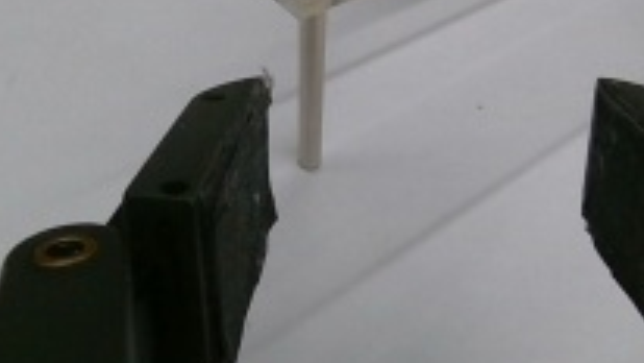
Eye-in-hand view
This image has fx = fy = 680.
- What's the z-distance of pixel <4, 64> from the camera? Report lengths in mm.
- Close to 189 mm.
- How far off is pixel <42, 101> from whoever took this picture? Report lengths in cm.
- Roughly 18.4 cm.
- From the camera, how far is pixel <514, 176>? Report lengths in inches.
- Somewhere near 7.6 in.
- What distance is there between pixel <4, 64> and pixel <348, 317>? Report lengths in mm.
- The distance is about 114 mm.
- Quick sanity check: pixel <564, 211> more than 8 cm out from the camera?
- yes
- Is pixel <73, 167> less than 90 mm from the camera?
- no
